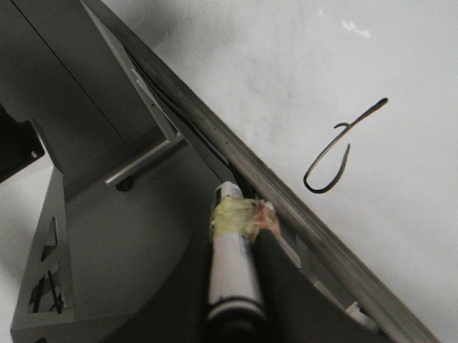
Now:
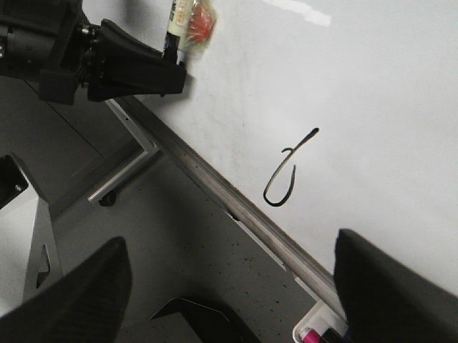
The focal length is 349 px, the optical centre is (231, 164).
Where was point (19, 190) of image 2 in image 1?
[35, 157]
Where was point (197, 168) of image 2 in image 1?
[227, 145]
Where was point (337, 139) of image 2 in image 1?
[411, 113]
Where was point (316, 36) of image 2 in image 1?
out of view
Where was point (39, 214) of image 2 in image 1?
[52, 185]
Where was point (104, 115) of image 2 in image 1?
[131, 99]
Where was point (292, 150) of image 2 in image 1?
[348, 125]
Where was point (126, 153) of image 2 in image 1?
[148, 140]
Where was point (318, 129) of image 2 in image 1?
[386, 100]
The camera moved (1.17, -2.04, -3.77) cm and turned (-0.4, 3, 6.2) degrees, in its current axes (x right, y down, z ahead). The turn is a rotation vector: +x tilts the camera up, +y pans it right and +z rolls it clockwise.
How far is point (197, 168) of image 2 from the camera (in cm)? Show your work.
Same point in image 1: (227, 145)
Lens distortion: small
Corrected for the turn = (227, 145) rotated by (0.4, -3, -6.2) degrees = (207, 144)
Parallax in y = 144 − 168 = -24 px
Pixels from centre = 144 − 164 = -20 px
Depth = (focal length × move down − pixels from centre × move ahead) / parallax = (349 × (-2.04) − (-20) × (-3.77)) / (-24) = (-711.96 − 75.4) / (-24) = -787.36 / (-24) = 32.8 cm
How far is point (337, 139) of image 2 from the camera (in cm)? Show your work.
Same point in image 1: (411, 113)
Lens distortion: small
Corrected for the turn = (411, 113) rotated by (0.4, -3, -6.2) degrees = (382, 94)
Parallax in x = 382 − 337 = 45 px
Pixels from centre = 382 − 231 = 151 px
Depth = (focal length × move right − pixels from centre × move ahead) / parallax = (349 × 1.17 − 151 × (-3.77)) / 45 = (408.33 − (-569.27)) / 45 = 977.6 / 45 = 21.7 cm
